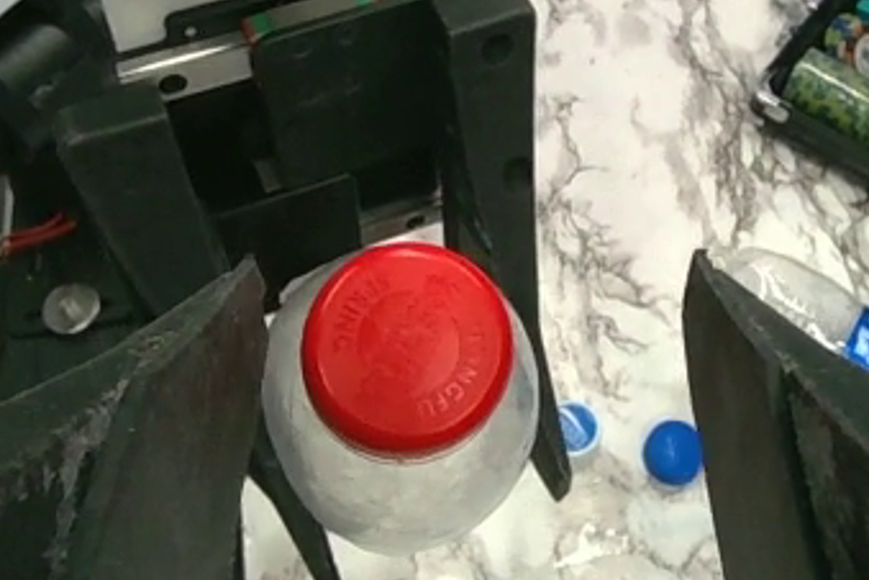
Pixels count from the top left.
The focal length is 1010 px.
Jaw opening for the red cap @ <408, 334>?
That'd be about 30 mm.
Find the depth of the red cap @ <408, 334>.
Somewhere near 145 mm.
